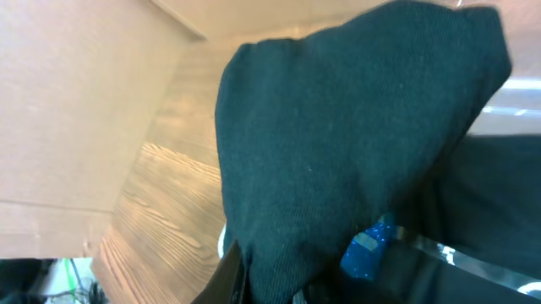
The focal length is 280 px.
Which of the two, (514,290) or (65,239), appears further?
(65,239)

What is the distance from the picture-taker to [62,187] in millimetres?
753

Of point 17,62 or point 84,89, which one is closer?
point 17,62

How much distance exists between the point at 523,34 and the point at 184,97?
2.517 ft

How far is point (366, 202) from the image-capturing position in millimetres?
86

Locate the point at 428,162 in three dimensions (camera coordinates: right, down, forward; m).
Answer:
(0.053, 0.004, 0.090)

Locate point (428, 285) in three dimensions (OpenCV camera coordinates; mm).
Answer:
(175, 146, 296)

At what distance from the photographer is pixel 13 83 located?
621mm

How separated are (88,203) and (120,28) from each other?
1.713 feet

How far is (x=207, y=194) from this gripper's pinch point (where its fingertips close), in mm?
548

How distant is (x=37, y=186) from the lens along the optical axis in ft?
2.316

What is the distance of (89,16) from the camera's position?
2.291ft

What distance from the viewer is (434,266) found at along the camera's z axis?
0.304m

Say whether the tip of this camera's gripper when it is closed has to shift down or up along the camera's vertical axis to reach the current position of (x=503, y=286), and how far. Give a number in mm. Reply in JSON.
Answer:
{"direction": "down", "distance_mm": 101}

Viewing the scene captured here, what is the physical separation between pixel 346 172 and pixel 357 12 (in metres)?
0.548

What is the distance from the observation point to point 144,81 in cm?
86.4

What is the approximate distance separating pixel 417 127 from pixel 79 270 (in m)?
3.276

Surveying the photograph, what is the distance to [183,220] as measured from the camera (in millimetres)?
641

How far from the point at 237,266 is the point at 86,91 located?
852 mm

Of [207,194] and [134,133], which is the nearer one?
[207,194]

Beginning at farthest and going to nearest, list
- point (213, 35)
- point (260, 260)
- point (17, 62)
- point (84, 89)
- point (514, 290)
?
point (213, 35)
point (84, 89)
point (17, 62)
point (514, 290)
point (260, 260)

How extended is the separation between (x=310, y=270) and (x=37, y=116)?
0.845 metres

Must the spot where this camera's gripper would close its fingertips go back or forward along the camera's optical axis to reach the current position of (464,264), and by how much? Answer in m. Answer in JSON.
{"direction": "forward", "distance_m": 0.198}

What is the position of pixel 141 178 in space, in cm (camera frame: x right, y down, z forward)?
(-38.7, 8.5, 83.7)

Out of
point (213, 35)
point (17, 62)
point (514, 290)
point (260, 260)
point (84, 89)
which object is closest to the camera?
point (260, 260)

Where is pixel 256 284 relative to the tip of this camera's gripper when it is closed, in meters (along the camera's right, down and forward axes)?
(-0.003, 0.001, -0.020)

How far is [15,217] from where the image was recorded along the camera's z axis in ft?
2.253
